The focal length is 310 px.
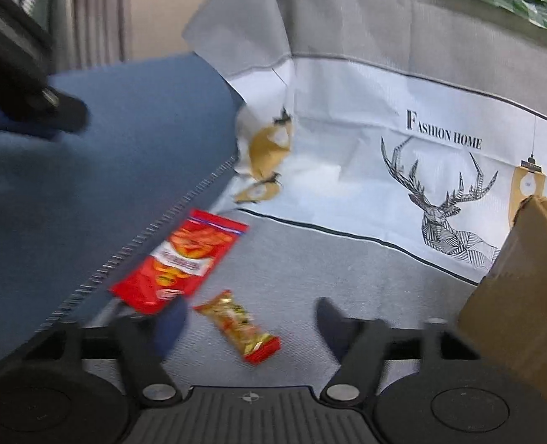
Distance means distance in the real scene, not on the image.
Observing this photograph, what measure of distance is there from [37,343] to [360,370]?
3.39 inches

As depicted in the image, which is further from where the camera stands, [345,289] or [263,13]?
[263,13]

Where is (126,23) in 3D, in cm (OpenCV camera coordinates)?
(-38.4, -54.3, 65.2)

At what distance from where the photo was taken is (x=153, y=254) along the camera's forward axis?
255 millimetres

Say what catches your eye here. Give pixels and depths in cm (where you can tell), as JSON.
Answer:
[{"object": "red snack packet", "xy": [180, 266], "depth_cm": 25.3}, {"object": "cardboard box", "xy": [534, 296]}, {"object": "small gold-and-red snack bar", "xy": [238, 327], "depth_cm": 20.4}]

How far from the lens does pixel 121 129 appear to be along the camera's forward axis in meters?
0.197

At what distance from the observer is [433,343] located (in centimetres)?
7.4

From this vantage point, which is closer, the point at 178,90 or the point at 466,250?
the point at 178,90

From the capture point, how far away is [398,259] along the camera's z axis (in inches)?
11.05

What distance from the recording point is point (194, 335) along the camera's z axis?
0.206 metres

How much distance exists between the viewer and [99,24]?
565 mm

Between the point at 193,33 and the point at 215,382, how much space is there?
1.489 ft

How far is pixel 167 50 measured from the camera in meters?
0.670

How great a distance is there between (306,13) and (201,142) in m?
0.265

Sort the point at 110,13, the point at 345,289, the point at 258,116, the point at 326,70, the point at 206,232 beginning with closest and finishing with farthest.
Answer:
the point at 345,289
the point at 206,232
the point at 258,116
the point at 326,70
the point at 110,13

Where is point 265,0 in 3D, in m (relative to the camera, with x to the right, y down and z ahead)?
(-0.006, -0.313, 0.360)

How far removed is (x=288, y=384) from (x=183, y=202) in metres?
0.193

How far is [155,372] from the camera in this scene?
61 mm
